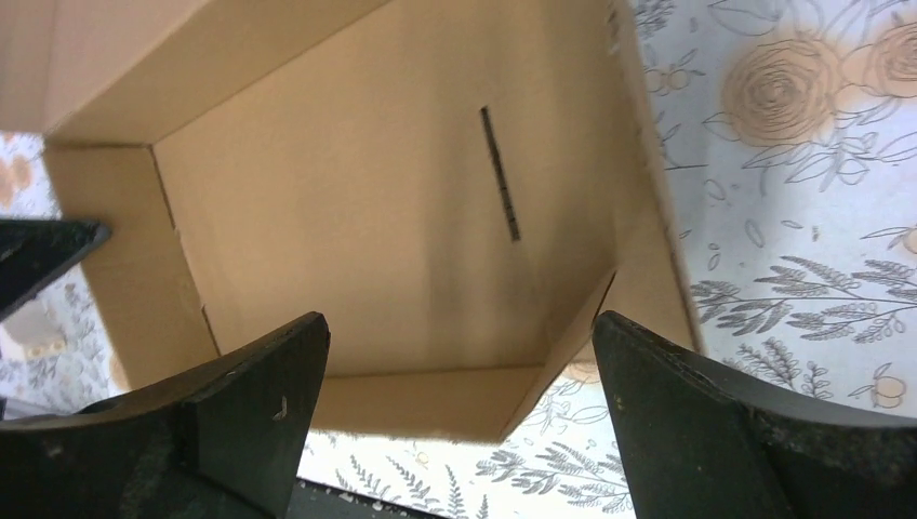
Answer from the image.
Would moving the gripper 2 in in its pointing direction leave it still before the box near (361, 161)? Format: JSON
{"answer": true}
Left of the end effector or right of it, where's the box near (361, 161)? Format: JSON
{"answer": "left"}
